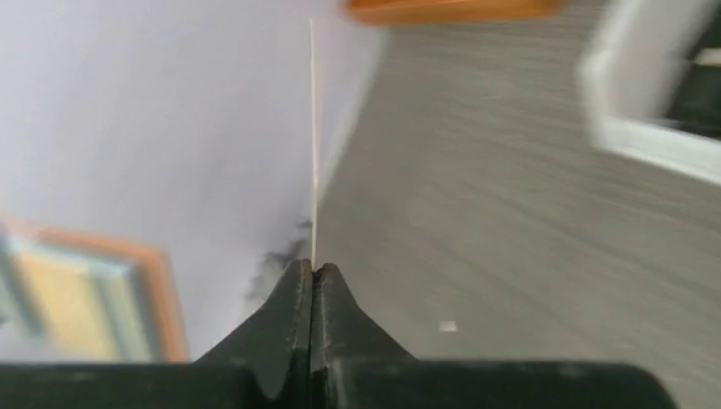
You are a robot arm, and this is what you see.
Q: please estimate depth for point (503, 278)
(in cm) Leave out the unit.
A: 47.3
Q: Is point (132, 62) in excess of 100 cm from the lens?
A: no
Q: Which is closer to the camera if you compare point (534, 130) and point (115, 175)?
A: point (534, 130)
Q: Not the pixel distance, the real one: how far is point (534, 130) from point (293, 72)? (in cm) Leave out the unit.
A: 41.9
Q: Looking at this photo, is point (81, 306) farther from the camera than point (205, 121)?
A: no
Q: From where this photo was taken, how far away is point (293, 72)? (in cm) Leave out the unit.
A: 79.6
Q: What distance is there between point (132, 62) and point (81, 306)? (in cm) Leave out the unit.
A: 53.3
